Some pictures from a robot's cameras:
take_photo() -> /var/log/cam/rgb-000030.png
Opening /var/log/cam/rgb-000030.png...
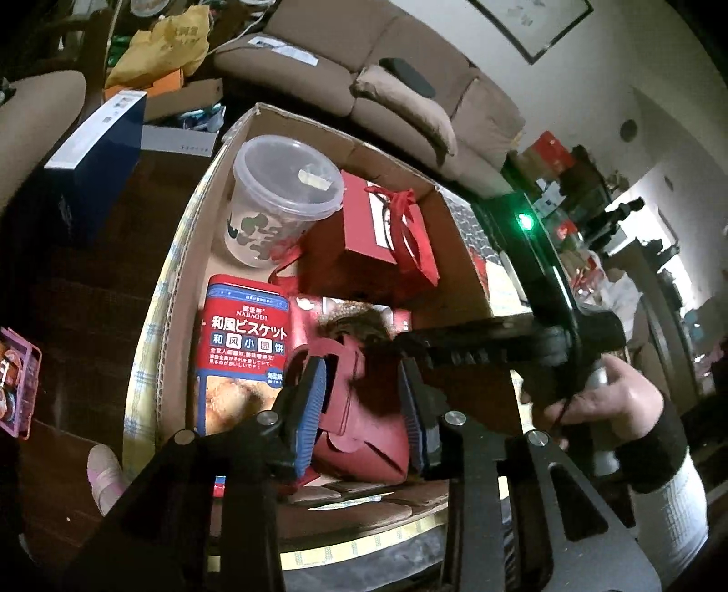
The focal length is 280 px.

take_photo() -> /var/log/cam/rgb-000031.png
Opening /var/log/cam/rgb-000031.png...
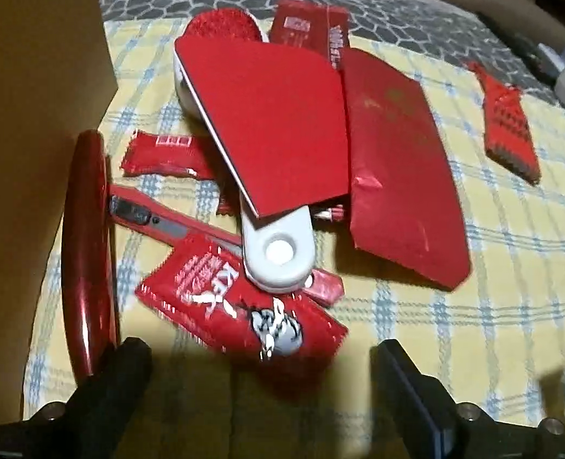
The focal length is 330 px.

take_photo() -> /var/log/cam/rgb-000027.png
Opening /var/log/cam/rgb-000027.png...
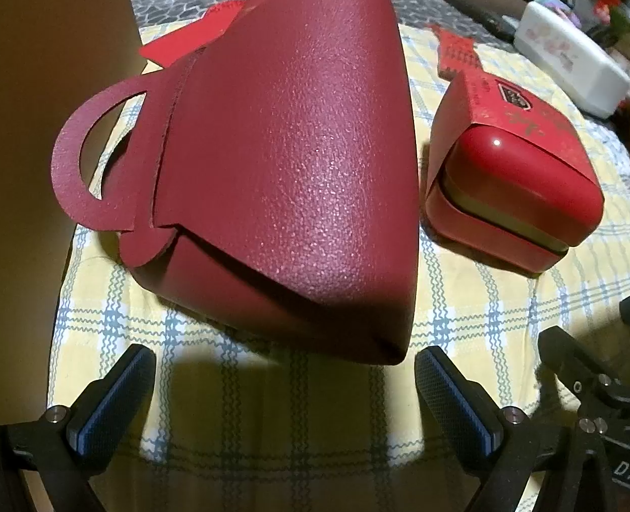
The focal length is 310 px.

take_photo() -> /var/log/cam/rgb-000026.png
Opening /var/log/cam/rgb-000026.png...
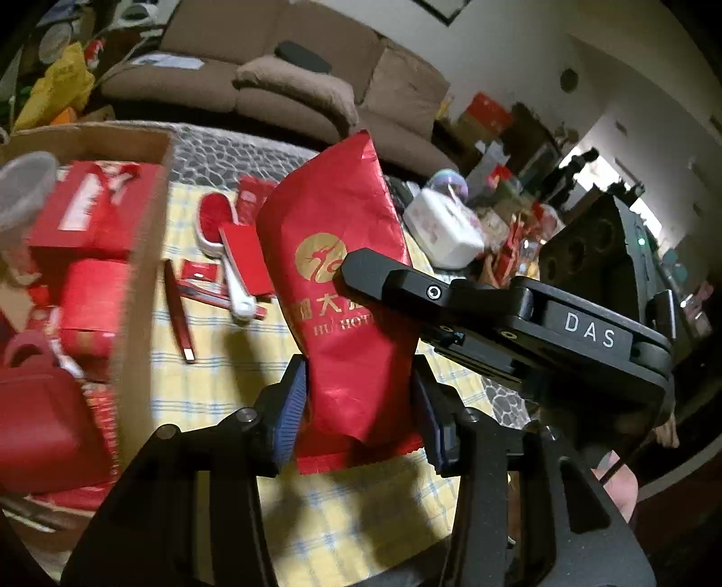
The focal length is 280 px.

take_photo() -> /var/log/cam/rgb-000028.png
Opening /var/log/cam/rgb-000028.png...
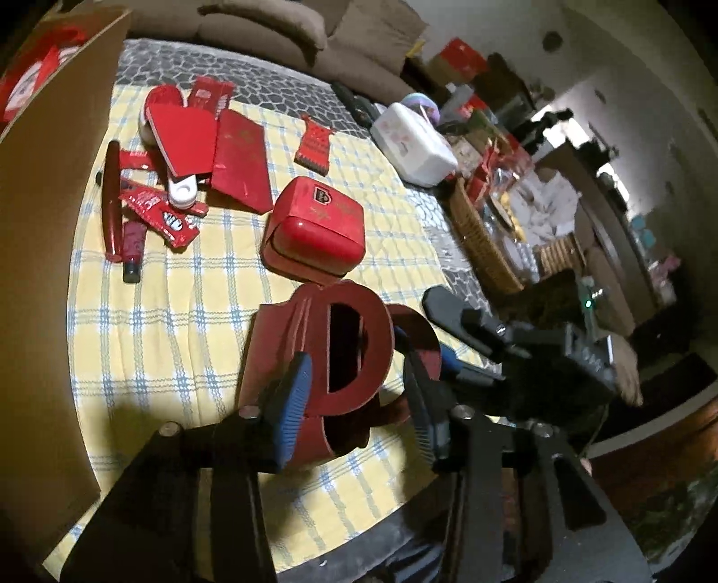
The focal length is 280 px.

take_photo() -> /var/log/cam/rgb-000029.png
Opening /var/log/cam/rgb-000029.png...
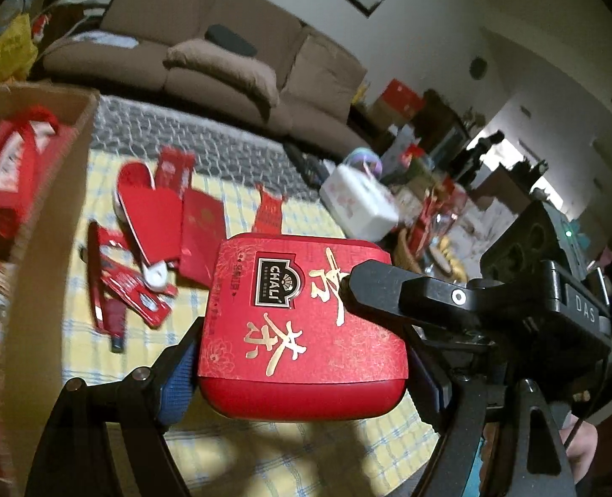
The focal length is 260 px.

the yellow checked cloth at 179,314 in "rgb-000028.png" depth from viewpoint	169 mm.
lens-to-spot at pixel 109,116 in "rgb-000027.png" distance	148 mm.
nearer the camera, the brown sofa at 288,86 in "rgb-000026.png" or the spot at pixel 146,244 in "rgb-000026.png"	The spot at pixel 146,244 in "rgb-000026.png".
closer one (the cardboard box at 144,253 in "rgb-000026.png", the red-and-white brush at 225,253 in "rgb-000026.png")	The cardboard box.
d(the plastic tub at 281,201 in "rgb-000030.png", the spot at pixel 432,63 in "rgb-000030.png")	1727 mm.
